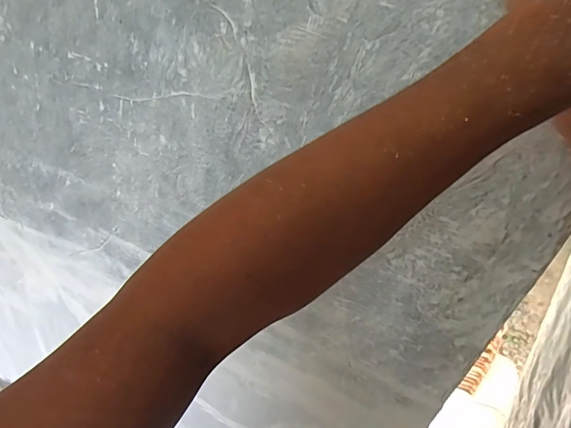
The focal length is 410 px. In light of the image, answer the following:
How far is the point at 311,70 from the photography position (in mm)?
406

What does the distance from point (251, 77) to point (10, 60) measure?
1.231 ft

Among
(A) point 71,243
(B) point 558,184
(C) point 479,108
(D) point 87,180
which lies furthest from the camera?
(A) point 71,243

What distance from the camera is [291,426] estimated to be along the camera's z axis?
0.662 meters

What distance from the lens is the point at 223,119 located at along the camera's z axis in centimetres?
46.6

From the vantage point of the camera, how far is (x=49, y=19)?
495 millimetres

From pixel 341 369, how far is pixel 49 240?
56.6 centimetres

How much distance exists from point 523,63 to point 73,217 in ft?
2.135

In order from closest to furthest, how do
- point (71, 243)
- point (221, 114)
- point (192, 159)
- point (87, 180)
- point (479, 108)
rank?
point (479, 108), point (221, 114), point (192, 159), point (87, 180), point (71, 243)

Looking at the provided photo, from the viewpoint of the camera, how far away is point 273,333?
0.582 meters

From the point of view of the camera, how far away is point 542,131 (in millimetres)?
358

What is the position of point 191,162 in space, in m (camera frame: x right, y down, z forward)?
(-0.119, -0.064, 0.512)

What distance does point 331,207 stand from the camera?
0.205 m

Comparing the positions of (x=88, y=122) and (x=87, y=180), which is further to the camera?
(x=87, y=180)

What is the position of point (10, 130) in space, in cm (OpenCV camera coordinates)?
(-43.8, -13.3, 61.7)

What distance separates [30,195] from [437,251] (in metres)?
0.647

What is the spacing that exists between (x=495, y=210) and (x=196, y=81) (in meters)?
0.325

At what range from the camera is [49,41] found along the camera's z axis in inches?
20.08

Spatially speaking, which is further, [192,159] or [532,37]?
[192,159]

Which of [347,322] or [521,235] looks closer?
[521,235]

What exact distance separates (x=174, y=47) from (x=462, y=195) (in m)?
0.329

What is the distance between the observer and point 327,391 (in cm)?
60.0

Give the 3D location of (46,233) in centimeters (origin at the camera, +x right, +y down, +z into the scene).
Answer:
(-44.2, 3.6, 71.2)
